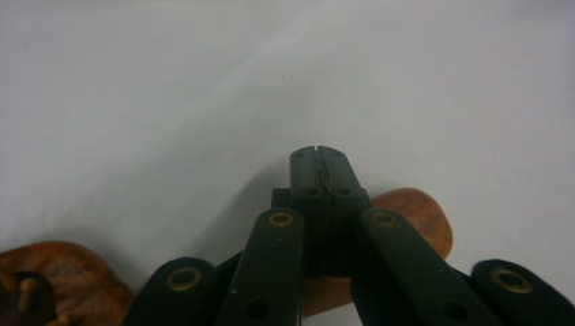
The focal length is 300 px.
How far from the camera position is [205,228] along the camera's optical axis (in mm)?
113

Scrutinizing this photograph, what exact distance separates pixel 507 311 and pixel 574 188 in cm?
12.2

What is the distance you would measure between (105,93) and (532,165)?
19.4 cm

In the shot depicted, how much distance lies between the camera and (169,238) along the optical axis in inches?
4.35

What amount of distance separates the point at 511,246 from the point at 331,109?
0.306 ft

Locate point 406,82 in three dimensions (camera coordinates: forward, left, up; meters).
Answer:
(0.144, -0.058, 0.039)

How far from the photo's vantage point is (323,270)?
0.259ft

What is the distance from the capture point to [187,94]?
132 mm

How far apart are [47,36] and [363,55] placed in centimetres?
15.0

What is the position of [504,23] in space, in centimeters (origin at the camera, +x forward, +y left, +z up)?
(16.3, -12.1, 7.7)

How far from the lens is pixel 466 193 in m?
0.13

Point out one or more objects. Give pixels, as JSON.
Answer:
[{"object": "handle", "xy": [416, 218]}]

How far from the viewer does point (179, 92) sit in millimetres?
132

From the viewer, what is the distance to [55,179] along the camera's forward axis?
0.11 meters

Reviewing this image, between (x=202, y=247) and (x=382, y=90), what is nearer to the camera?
(x=202, y=247)

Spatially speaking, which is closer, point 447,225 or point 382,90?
point 447,225

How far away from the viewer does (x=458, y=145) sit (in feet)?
0.44

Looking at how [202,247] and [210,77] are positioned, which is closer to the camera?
[202,247]
